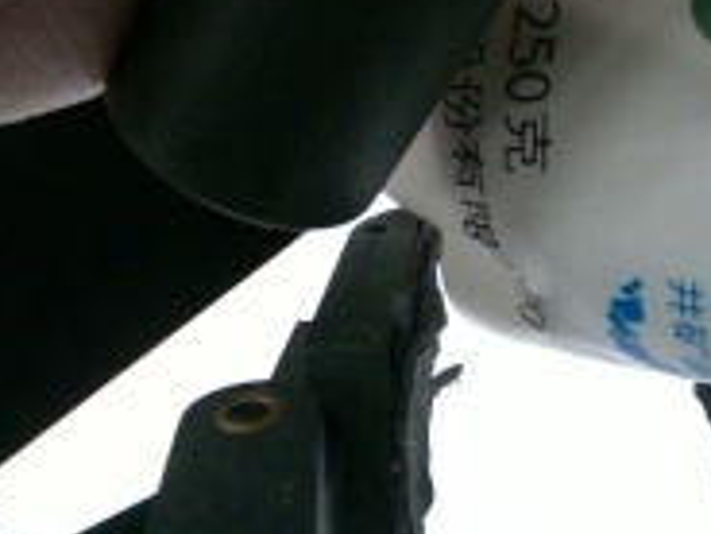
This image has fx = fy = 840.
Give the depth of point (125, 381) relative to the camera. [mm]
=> 481 millimeters
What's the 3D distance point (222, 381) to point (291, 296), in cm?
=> 7.7 centimeters
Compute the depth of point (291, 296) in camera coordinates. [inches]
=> 19.5 inches
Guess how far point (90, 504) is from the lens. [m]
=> 0.381 meters
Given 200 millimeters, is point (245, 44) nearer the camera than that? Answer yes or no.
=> yes
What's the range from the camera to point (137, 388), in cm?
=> 46.5 centimeters
